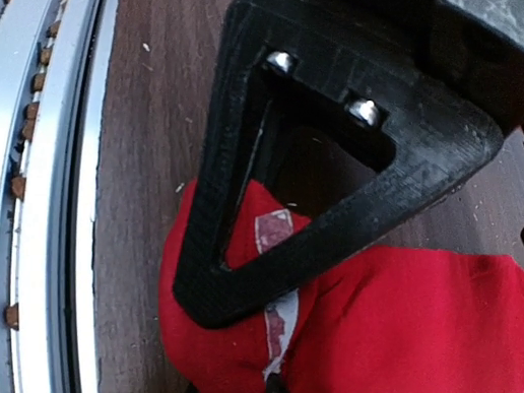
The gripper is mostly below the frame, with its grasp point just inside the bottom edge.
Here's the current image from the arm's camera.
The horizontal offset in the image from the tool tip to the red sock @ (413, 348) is 6.9 centimeters to the right.
